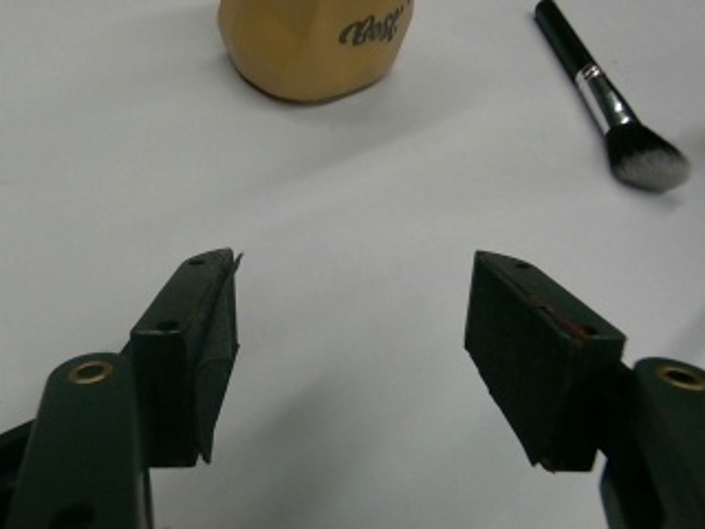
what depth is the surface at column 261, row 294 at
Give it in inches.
6 in

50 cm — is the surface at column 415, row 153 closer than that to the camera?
yep

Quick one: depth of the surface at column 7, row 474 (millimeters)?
60 mm

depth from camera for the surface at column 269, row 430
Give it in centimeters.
12 cm

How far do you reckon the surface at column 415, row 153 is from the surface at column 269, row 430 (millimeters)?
130 mm

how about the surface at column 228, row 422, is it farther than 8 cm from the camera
yep

